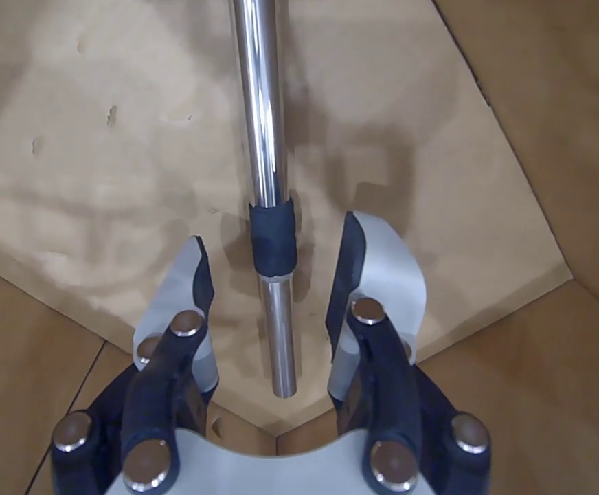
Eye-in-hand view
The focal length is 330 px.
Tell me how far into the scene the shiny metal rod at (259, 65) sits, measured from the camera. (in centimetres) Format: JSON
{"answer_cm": 9.9}
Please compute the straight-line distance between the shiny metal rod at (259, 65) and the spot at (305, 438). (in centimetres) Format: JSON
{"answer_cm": 23.3}
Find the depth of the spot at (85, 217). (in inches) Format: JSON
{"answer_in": 5.5}
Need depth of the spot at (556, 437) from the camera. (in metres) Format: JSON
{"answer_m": 0.151}
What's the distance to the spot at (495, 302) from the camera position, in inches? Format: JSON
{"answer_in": 7.5}
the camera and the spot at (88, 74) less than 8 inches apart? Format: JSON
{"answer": true}
